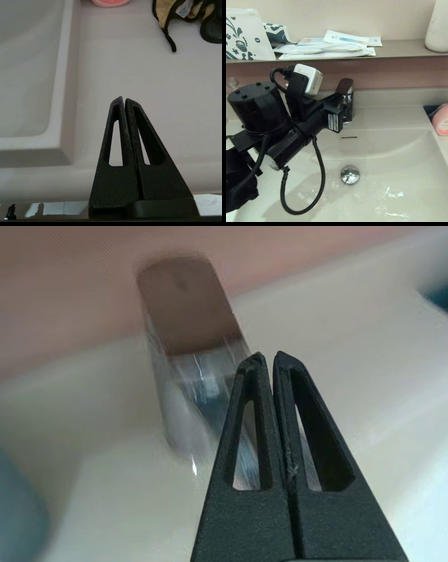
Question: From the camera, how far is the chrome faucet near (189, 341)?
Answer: 0.18 metres.

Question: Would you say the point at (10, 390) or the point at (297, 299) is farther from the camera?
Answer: The point at (297, 299).

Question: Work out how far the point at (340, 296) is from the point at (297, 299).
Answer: 0.06 metres.

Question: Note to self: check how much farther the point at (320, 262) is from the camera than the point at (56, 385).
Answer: 0.08 metres.

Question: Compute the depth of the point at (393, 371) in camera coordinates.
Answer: 0.40 metres.

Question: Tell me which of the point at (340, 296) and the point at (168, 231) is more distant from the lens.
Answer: The point at (340, 296).

